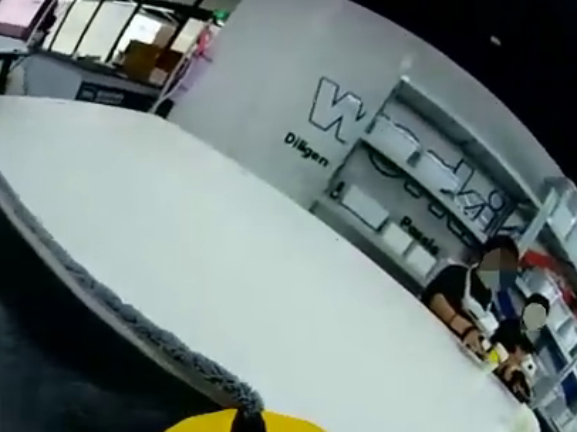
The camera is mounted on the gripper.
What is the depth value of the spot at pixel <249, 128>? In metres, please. 2.690m.
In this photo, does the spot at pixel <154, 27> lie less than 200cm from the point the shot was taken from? Nope.
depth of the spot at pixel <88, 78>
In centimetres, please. 175.6cm.
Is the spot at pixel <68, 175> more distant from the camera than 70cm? Nope.
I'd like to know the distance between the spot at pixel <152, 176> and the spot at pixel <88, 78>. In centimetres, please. 200.0cm.
